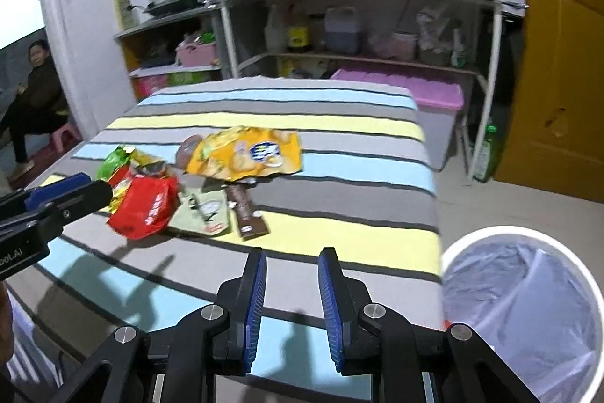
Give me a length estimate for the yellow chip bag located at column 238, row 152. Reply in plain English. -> Roughly 12.8 centimetres.
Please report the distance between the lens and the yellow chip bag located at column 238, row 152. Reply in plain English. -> 31.7 centimetres or so.
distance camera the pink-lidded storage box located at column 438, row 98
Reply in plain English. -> Maybe 89.6 centimetres.
